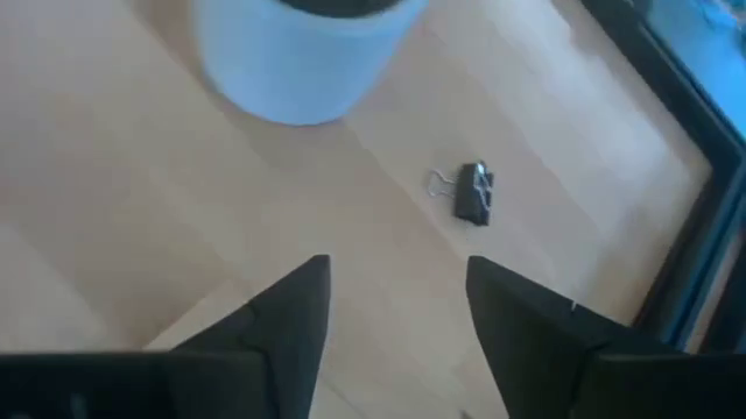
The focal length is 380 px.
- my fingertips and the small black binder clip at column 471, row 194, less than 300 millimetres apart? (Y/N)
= Y
